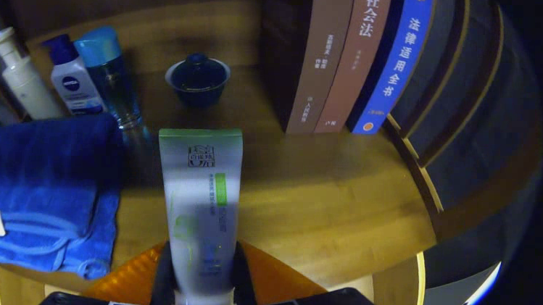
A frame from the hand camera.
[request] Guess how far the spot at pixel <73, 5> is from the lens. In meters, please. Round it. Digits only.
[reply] 0.17
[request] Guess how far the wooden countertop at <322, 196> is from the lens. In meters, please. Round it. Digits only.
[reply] 0.23
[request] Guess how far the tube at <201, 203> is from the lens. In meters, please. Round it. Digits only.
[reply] 0.10
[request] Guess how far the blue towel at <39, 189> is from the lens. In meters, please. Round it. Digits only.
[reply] 0.11
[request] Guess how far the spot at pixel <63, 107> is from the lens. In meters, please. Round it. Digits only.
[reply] 0.22
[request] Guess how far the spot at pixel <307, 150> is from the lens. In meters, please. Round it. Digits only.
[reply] 0.26
